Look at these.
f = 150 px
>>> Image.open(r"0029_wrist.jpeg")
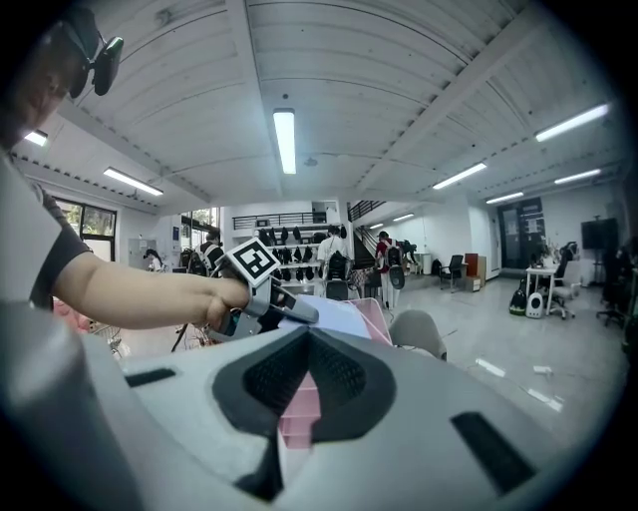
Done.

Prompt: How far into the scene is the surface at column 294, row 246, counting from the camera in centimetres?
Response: 305 cm

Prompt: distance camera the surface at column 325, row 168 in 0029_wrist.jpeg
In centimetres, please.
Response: 266 cm

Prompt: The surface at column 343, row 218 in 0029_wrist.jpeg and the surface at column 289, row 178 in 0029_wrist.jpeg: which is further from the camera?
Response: The surface at column 343, row 218 in 0029_wrist.jpeg

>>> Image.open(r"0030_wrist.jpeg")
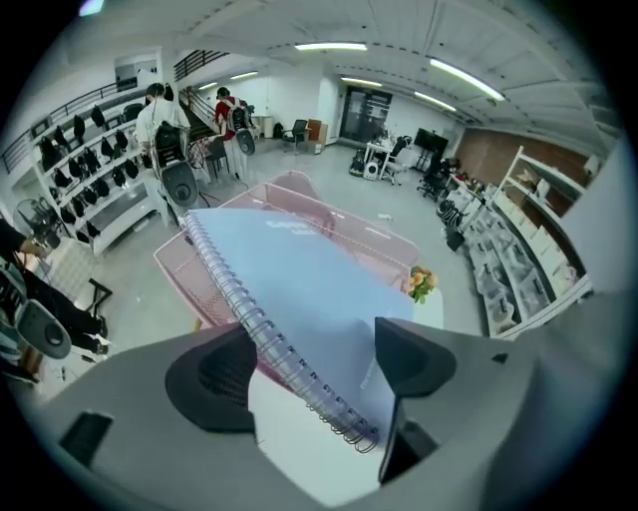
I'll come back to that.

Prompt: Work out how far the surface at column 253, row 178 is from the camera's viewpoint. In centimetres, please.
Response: 261 cm

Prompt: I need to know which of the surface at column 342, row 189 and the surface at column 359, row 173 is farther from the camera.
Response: The surface at column 359, row 173

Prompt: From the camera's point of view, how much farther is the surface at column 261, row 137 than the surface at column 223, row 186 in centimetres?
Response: 189 cm

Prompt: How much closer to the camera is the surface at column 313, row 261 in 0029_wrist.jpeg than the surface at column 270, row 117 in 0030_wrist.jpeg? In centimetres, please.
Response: 63 cm

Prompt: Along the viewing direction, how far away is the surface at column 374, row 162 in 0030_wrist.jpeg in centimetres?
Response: 316 cm

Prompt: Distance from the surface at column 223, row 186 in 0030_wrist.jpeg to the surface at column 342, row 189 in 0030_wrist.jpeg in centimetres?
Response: 217 cm

